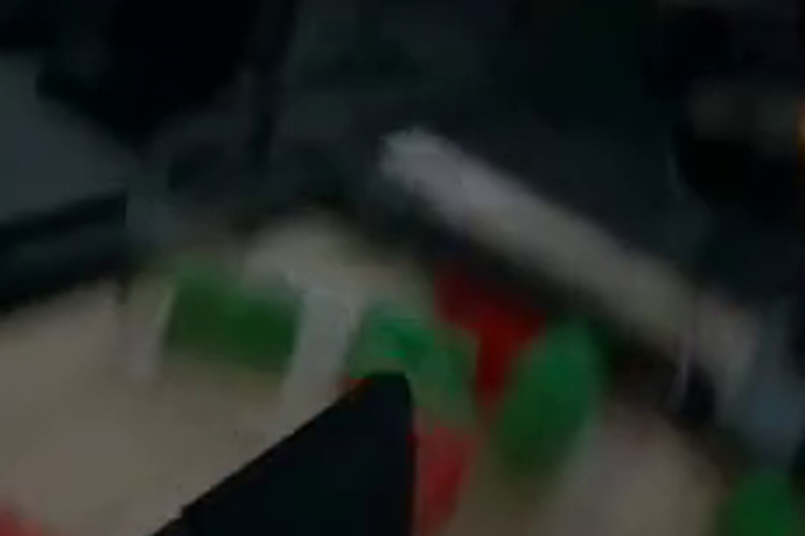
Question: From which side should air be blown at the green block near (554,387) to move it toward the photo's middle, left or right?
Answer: Right.

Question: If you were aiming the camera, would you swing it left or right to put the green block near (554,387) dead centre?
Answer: Right.

